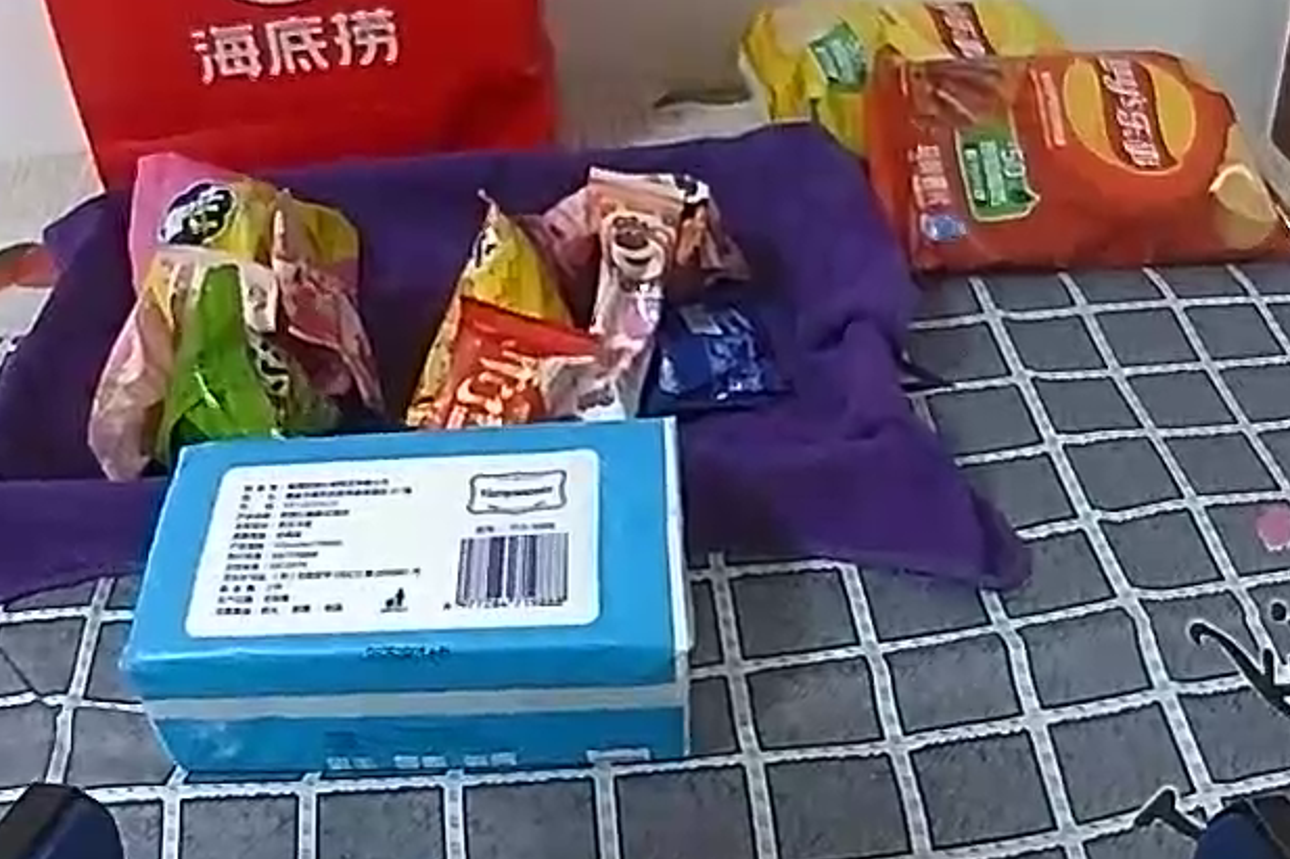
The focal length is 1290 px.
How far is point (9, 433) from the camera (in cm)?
43.2
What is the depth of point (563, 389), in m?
0.447
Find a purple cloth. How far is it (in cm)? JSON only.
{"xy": [837, 469], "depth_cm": 40.6}
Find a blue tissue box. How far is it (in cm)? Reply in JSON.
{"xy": [348, 600], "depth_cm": 33.8}
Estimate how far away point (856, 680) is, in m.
0.381
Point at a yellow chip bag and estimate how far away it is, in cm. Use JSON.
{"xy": [814, 53], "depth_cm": 58.9}
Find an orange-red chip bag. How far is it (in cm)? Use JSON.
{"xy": [1056, 157], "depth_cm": 52.3}
